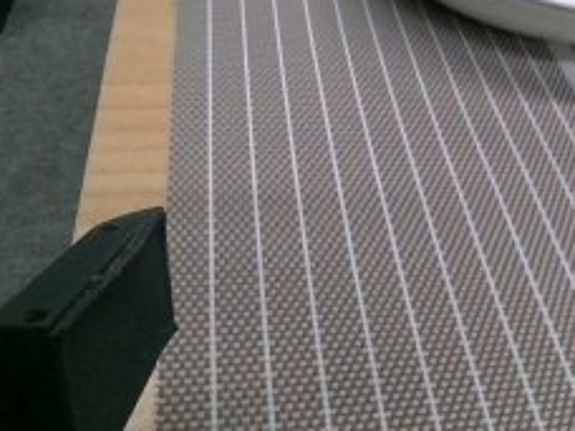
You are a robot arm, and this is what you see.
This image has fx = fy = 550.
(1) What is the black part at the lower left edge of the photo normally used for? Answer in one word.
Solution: Gripping
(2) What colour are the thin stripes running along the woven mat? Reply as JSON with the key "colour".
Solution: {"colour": "white"}
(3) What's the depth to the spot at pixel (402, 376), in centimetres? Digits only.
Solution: 13.2
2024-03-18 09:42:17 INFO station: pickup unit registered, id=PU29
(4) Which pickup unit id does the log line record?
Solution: The log line records the pickup unit id PU29.
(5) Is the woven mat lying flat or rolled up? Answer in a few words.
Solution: Lying flat
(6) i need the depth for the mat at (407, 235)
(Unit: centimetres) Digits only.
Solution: 15.7
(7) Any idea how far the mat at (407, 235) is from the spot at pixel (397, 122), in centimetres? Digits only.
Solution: 4.7
